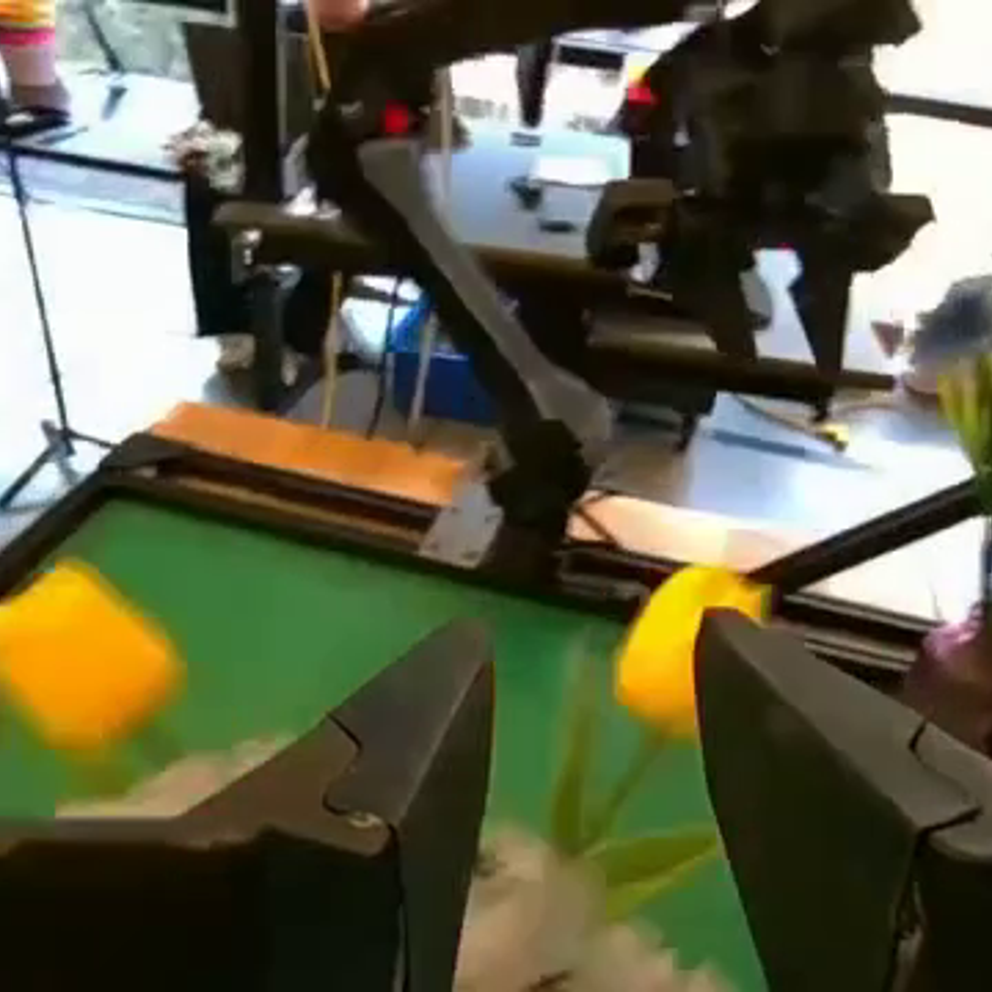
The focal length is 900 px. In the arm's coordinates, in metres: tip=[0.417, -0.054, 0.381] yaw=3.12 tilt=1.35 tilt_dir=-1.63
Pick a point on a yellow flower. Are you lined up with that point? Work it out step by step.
Yellow flower: pixel (651, 687)
Going straight down, the gripper lands: below the picture
Offset right in the picture: about 0.039 m
Offset up in the picture: about 0.088 m
Picture right, in the arm's axes = (cos(yaw), sin(yaw)) = (cos(3.12), sin(3.12)) = (-1.000, 0.022)
Picture up, in the arm's axes = (-sin(yaw), cos(yaw)) = (-0.022, -1.000)
Move = offset right * picture right + offset up * picture up = 0.039 * (-1.000, 0.022) + 0.088 * (-0.022, -1.000) = (-0.041, -0.087) m
Goal = tip + move = (0.417, -0.054) + (-0.041, -0.087) = (0.376, -0.141) m
Distance to move = sqrt((-0.041)^2 + (-0.087)^2) = 0.096 m
Lined up (within 0.02 m)? 0.096 >= 0.02, so no
